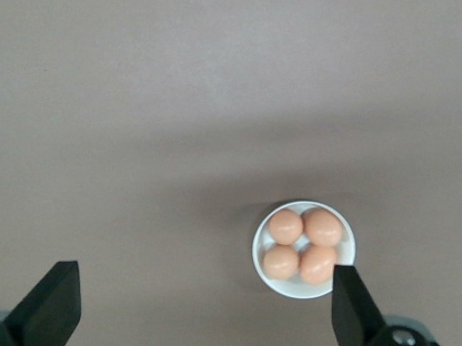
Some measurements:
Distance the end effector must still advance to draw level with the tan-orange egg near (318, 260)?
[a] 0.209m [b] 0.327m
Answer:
[b]
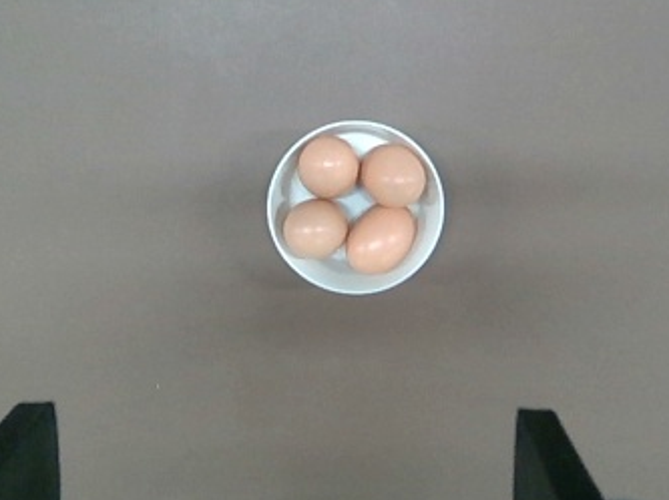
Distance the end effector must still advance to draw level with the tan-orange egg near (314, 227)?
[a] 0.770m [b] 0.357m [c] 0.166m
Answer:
[b]
